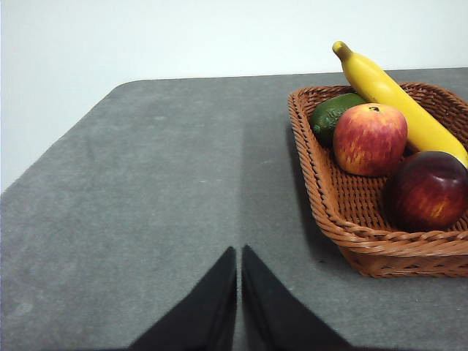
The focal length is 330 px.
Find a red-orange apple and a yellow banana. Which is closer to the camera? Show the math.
Red-orange apple: at (371, 131), depth ≈ 31.1 cm
Yellow banana: at (366, 77), depth ≈ 38.5 cm
Comparison: 31.1 < 38.5
Closer: red-orange apple
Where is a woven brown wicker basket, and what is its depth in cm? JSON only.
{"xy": [345, 200], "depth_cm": 31.4}
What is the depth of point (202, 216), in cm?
32.1
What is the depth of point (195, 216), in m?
0.323
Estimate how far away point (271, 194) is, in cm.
34.6
